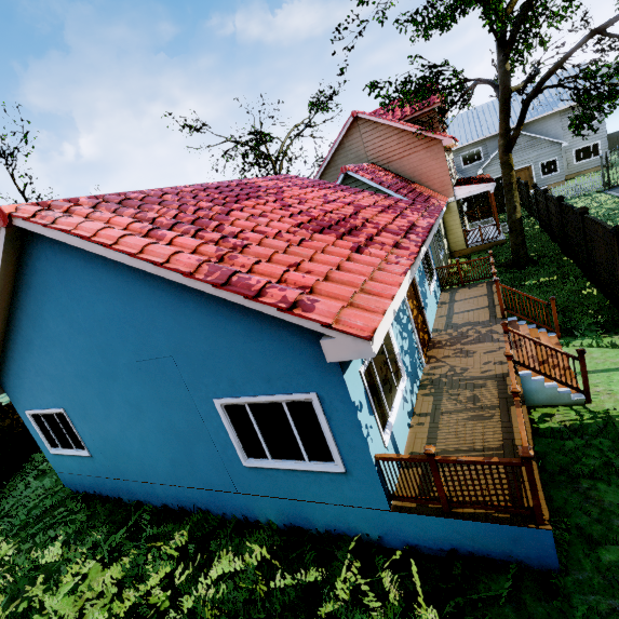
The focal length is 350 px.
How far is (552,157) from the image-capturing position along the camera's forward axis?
3019cm

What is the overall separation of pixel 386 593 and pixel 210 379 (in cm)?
415

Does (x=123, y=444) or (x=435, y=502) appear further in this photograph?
(x=123, y=444)

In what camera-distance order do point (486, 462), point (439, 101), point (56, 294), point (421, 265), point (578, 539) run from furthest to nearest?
point (439, 101) > point (421, 265) > point (56, 294) > point (578, 539) > point (486, 462)

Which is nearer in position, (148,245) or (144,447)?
(148,245)

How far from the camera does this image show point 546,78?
12014 millimetres

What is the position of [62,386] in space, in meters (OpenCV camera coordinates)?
(-5.68, 1.76, 7.89)

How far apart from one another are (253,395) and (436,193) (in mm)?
17462

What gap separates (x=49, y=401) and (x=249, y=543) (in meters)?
6.06

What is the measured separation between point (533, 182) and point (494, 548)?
116 feet

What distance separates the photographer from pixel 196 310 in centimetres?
524

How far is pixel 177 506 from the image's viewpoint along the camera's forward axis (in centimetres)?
765

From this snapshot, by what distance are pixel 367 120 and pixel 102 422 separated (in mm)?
19386

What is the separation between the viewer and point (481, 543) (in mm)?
4762

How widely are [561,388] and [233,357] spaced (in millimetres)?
6600

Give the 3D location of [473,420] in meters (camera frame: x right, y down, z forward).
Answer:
(2.99, 2.03, 6.37)

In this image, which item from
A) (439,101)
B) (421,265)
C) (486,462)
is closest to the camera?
(486,462)

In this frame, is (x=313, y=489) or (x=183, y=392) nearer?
(x=313, y=489)

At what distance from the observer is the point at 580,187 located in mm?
27282

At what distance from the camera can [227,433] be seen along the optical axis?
240 inches

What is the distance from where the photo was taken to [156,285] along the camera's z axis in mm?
5387

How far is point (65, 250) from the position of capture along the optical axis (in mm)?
5956

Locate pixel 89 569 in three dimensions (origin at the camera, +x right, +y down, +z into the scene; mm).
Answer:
(-4599, 5426, 7216)
